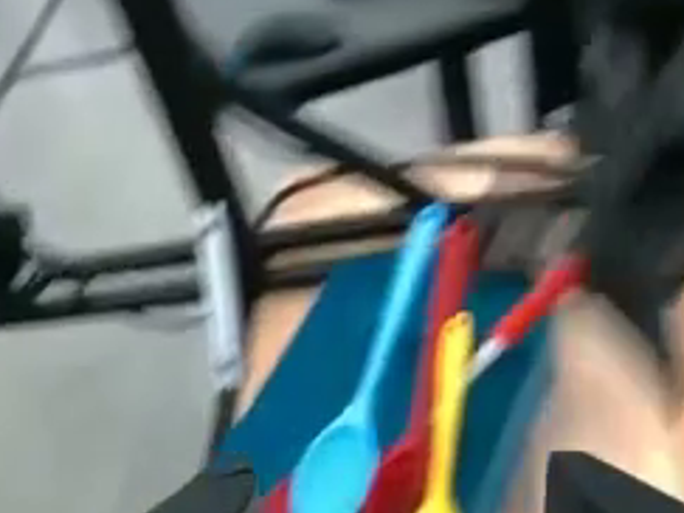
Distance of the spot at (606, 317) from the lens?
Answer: 402mm
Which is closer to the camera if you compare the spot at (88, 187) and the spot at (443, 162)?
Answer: the spot at (443, 162)
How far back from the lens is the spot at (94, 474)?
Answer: 1806mm
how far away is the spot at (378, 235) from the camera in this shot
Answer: 843mm
